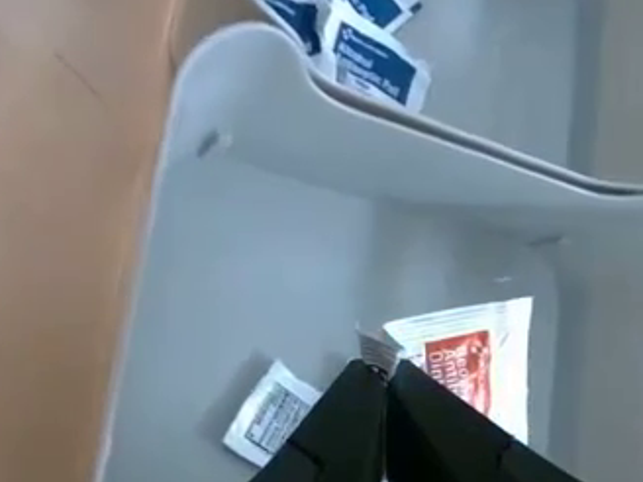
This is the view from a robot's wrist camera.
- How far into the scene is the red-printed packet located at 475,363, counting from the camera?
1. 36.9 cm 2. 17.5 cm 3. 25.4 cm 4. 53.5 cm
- 3. 25.4 cm
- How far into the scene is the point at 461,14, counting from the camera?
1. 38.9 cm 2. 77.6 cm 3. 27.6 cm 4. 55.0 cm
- 3. 27.6 cm
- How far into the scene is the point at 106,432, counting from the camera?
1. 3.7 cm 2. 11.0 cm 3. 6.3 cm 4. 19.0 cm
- 4. 19.0 cm
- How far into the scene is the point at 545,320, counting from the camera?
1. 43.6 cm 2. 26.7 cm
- 2. 26.7 cm
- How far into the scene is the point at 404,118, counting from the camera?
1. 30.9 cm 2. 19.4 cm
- 2. 19.4 cm
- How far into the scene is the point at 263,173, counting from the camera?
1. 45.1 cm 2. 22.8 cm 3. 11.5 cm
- 2. 22.8 cm
